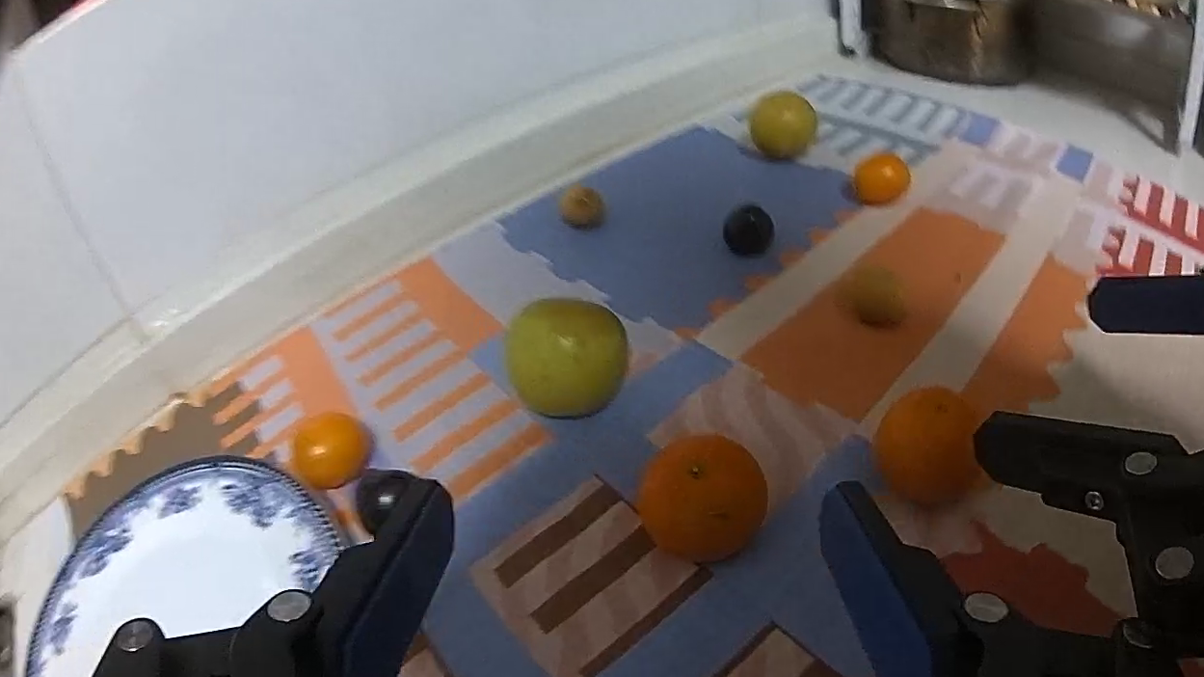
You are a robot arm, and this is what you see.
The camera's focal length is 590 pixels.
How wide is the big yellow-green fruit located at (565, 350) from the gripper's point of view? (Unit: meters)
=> 0.047m
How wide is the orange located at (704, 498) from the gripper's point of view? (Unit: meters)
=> 0.040m
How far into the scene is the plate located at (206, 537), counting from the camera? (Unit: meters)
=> 0.205m
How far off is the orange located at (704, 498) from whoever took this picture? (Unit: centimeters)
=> 17.1cm
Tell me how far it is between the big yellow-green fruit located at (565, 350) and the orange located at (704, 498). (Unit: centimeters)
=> 7.9cm
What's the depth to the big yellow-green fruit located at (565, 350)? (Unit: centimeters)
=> 21.8cm
